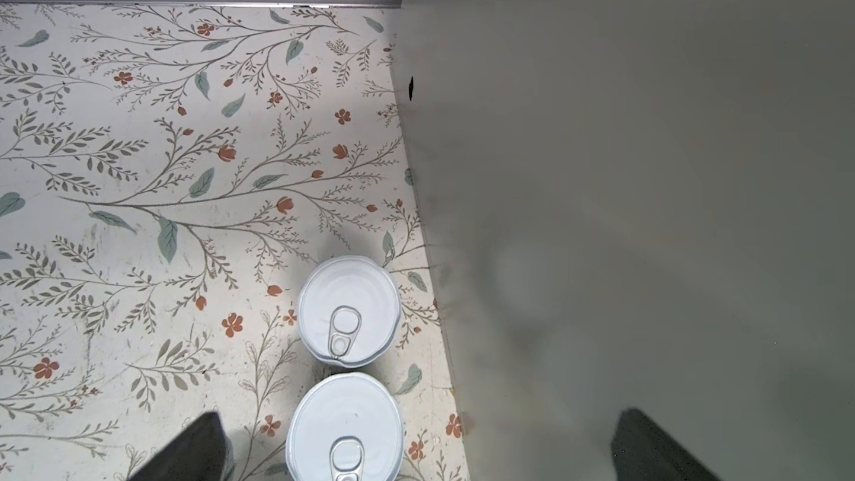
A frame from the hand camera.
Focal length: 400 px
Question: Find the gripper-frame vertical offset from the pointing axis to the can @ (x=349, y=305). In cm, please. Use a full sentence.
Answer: It's 10.3 cm down.

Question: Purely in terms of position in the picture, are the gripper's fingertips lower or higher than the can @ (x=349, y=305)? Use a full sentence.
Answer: The gripper's fingertips are lower in the picture.

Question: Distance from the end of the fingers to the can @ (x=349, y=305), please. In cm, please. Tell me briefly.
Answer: Distance from the fingertips to the can @ (x=349, y=305): 20.3 cm.

